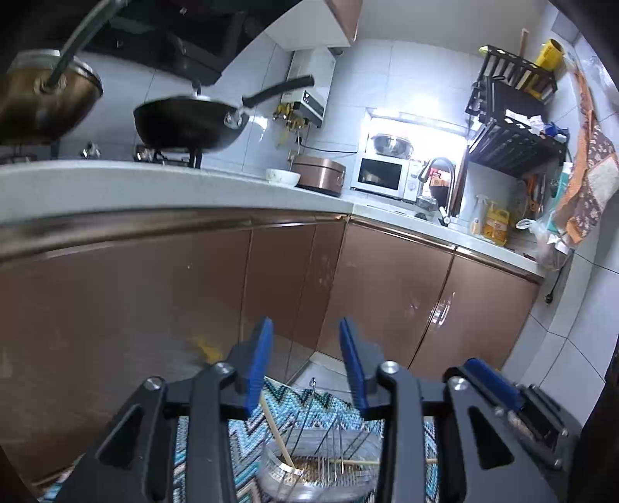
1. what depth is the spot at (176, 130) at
Estimated at 16.6 in.
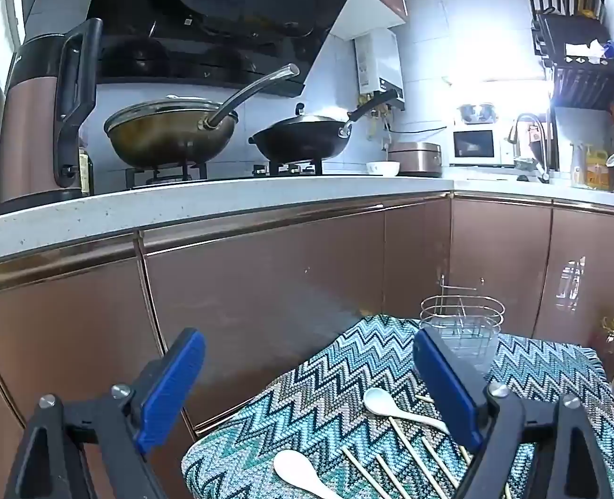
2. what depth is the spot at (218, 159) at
Estimated at 38.7 in.
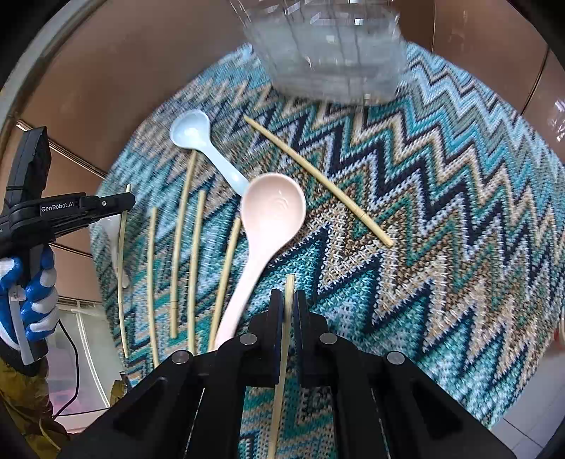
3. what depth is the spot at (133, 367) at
Estimated at 6.8 in.
